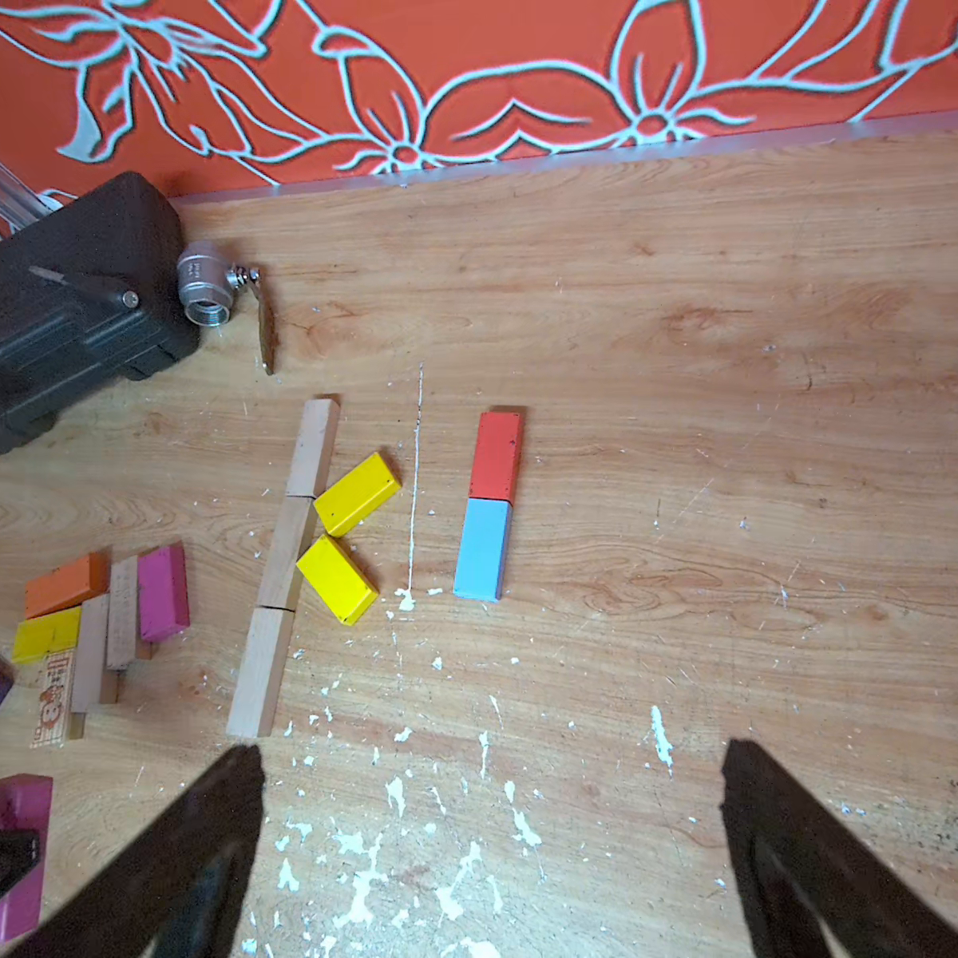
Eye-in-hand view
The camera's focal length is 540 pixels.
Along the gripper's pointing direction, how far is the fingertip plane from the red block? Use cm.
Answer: About 27.8 centimeters
